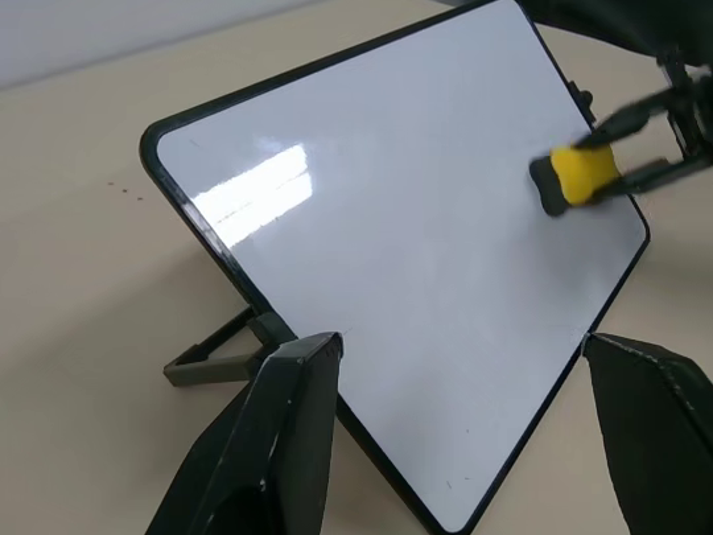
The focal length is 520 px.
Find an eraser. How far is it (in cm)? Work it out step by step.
Location: (580, 176)
Edges: (564, 148), (587, 202)
Size in the image = √((587 - 564)² + (202 - 148)²) = 59 px
True size ≈ 3.4 cm
Depth = focal length · true size / size in the image = 520 · 3.4 / 59 = 30.0 cm
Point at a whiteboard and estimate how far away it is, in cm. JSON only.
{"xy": [398, 251], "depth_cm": 22.8}
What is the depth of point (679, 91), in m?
0.289
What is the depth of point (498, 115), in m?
0.292
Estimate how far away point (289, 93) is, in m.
0.212
